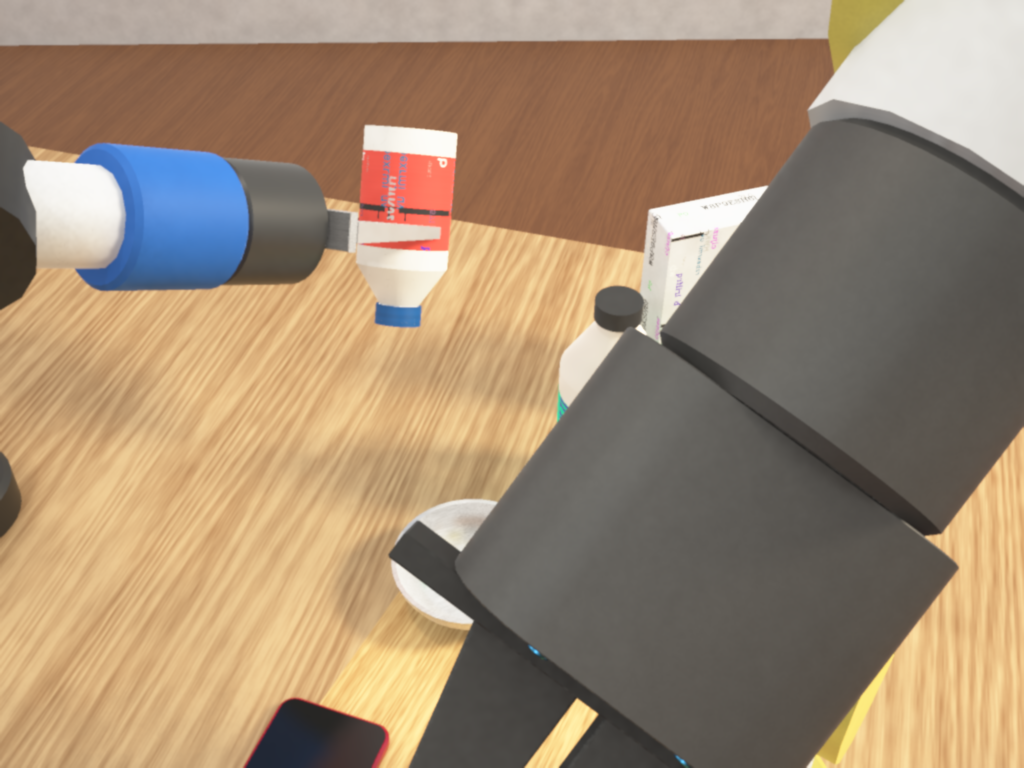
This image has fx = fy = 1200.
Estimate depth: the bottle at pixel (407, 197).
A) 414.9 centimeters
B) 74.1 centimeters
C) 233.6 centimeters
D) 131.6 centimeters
B)
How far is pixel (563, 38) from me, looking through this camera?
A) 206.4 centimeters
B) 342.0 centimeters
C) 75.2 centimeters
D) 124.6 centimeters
B)
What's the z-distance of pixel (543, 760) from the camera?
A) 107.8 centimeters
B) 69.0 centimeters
B)
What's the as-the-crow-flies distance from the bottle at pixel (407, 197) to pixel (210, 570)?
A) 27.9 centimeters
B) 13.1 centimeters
A)
